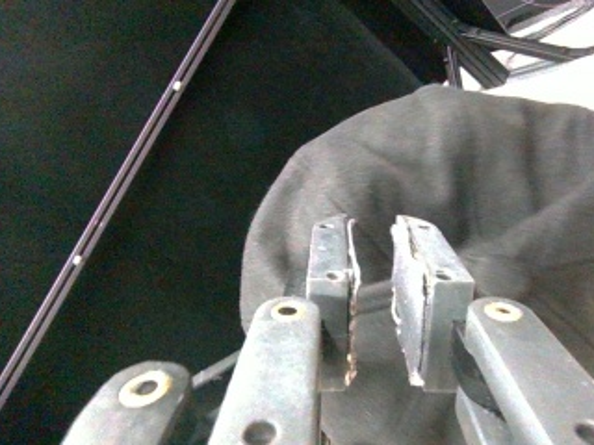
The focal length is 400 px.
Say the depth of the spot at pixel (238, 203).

Somewhere near 127.5 centimetres.

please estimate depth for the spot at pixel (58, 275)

Depth: 111.1 centimetres.

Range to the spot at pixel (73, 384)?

Around 118.8 centimetres.

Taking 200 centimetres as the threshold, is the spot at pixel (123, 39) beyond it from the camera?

No.

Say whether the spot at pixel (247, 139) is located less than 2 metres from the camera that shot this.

Yes.

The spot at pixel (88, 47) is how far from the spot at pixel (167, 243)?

About 54.6 centimetres, straight-line.

